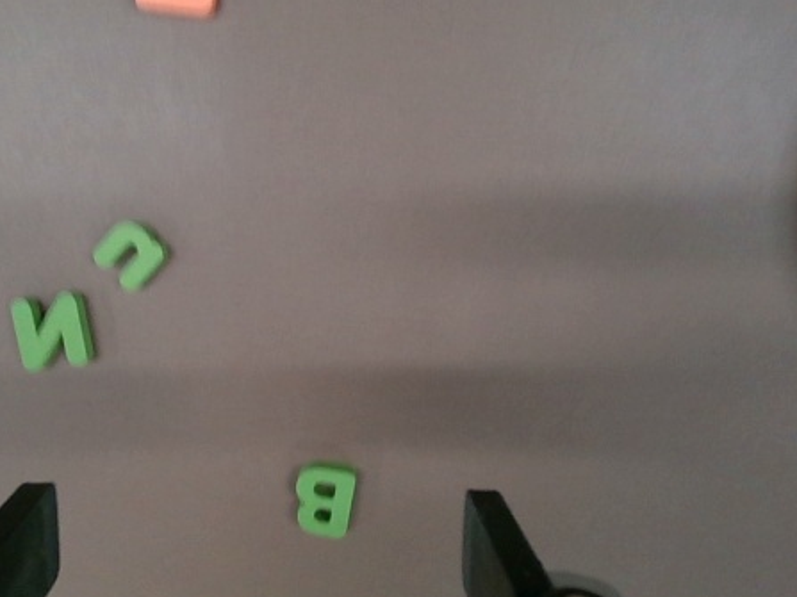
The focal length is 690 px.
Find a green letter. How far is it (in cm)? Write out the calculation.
Pixel: (63, 328)
Opposite edges: (16, 337), (88, 327)
Size in the image = √((88 − 16)² + (337 − 327)²) = 73 px
Real size ≈ 3.2 cm
Depth = focal length × real size / size in the image = 690 × 3.2 / 73 = 30.2 cm
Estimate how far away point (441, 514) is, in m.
0.30
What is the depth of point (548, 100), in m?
0.28
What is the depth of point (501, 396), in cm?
29.5
